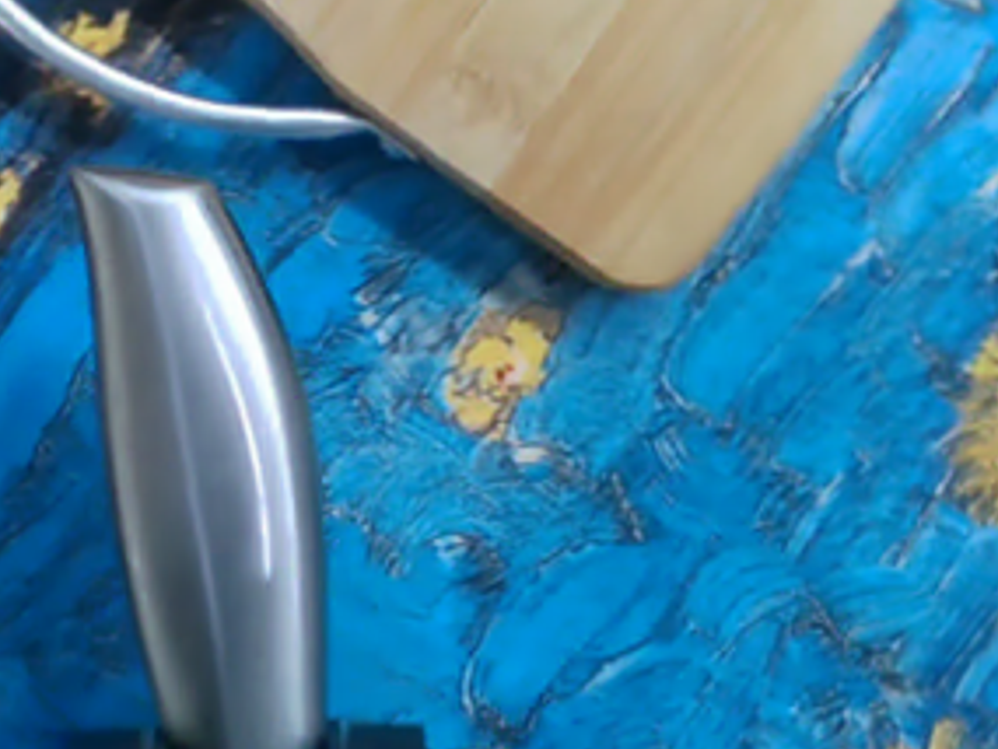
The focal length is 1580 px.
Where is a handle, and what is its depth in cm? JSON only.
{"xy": [208, 428], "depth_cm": 16.3}
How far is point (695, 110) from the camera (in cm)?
27.3
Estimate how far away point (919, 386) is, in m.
0.292
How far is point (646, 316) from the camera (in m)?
0.291
